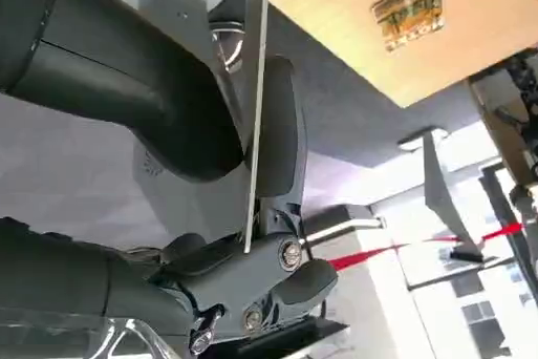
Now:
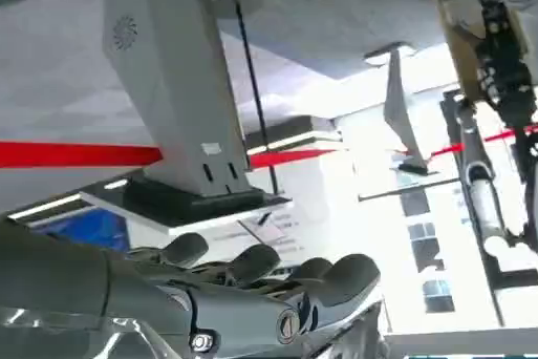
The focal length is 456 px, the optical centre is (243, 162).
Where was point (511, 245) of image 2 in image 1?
out of view
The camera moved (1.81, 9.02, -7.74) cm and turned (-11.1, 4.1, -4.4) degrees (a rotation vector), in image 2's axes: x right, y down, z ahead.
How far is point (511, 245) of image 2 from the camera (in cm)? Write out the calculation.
In image 1: out of view, so can't triangulate
Depth by eye: about 174.7 cm
